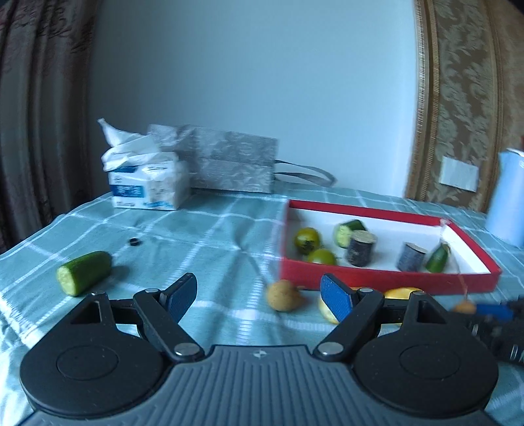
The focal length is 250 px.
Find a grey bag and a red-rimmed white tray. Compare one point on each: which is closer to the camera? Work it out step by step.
Grey bag: pixel (222, 160), depth ≈ 49.7 cm
Red-rimmed white tray: pixel (393, 228), depth ≈ 38.1 cm
Compare the depths: 38.1 < 49.7
Answer: red-rimmed white tray
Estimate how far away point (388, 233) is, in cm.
36.6
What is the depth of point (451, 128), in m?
0.56
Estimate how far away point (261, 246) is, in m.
0.32
